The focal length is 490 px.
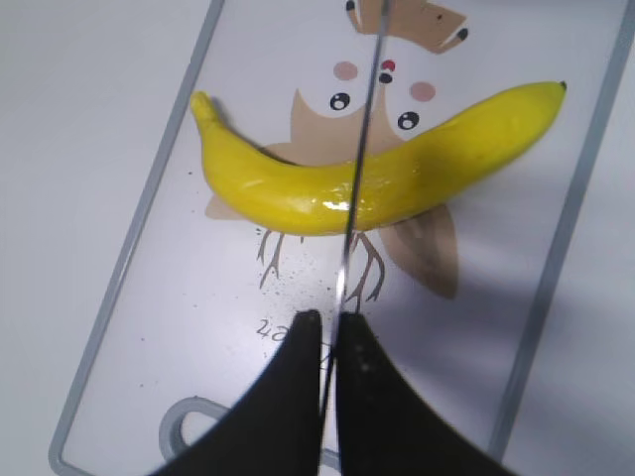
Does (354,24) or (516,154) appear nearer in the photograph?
(516,154)

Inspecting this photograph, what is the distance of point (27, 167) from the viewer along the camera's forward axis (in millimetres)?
294

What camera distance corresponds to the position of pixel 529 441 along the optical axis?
0.245m

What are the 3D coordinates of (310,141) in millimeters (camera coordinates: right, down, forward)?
(-6, -45, 264)

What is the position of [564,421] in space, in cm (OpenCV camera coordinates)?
(12.0, 9.8, 24.3)

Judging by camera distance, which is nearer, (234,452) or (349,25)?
(234,452)

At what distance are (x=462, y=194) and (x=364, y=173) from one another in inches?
2.31

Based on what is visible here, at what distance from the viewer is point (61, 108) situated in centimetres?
29.3

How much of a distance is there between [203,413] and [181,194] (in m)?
0.119

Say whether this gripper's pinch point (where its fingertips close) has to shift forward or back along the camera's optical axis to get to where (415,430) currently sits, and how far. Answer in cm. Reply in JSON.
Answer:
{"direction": "back", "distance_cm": 4.8}

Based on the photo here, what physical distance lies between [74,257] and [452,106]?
22.9 centimetres

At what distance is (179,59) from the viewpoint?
283mm

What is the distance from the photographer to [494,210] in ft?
0.815

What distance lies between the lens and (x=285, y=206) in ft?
0.757

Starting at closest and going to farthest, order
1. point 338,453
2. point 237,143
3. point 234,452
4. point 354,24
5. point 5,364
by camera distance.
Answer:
point 234,452 → point 338,453 → point 237,143 → point 354,24 → point 5,364

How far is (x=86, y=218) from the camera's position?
0.937 feet

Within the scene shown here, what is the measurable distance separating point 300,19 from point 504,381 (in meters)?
0.218

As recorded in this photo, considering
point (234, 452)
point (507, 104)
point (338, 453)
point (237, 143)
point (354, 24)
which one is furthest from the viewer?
point (354, 24)

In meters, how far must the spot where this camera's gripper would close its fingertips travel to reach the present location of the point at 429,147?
0.133

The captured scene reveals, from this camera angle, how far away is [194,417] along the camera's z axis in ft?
0.877

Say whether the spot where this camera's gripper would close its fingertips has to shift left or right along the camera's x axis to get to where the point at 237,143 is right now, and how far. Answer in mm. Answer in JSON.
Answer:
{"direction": "left", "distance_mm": 44}

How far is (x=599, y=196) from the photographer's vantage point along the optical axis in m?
0.248

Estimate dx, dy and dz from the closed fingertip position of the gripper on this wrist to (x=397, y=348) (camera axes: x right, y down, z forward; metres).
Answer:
(0.037, 0.032, 0.130)

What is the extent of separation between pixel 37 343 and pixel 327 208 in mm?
193

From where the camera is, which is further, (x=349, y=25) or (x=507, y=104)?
(x=349, y=25)

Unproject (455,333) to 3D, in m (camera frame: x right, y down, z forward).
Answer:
(0.068, 0.056, 0.247)

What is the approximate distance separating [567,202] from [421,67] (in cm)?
10.1
